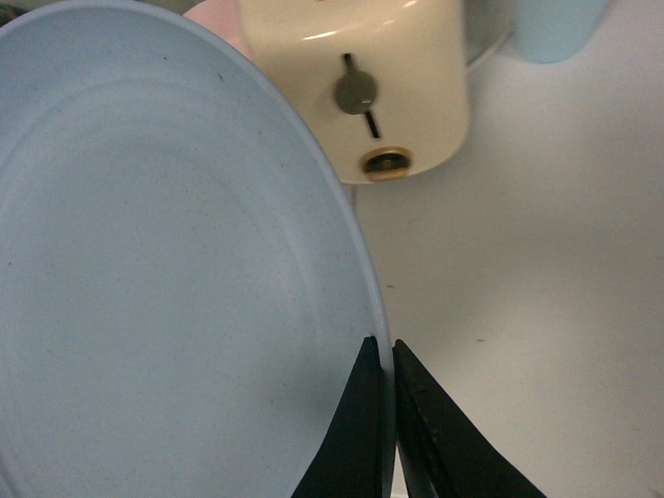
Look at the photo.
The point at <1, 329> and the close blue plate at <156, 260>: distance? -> The actual distance between the point at <1, 329> and the close blue plate at <156, 260> is close to 8.7 cm.
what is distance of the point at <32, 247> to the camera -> The camera sees the point at <32, 247> at a depth of 16.2 cm.
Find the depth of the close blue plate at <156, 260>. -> The depth of the close blue plate at <156, 260> is 13.8 cm.
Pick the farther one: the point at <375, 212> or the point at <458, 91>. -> In this photo, of the point at <375, 212> and the point at <458, 91>, the more distant one is the point at <375, 212>.
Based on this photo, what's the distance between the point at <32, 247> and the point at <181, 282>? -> A string stretched from the point at <32, 247> to the point at <181, 282> would measure 7.6 cm.
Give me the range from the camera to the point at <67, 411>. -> The depth of the point at <67, 411> is 15.8 cm.
